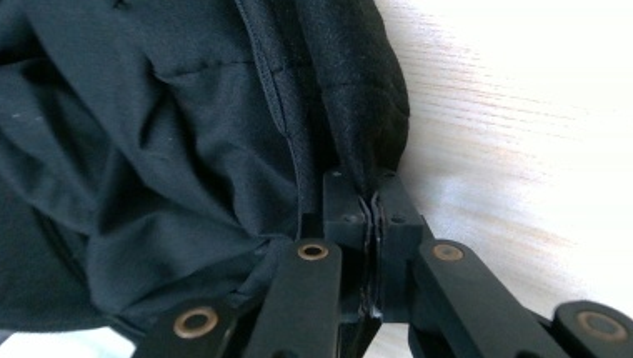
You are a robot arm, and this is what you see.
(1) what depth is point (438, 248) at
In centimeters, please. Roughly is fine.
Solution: Approximately 7 cm.
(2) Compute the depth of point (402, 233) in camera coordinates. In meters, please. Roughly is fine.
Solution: Approximately 0.08 m.
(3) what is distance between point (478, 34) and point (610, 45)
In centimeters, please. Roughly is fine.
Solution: Approximately 4 cm.
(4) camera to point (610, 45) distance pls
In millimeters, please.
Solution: Approximately 102 mm.
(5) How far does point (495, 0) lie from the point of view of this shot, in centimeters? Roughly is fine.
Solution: Approximately 11 cm.
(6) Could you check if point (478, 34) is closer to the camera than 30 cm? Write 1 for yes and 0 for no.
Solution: 1
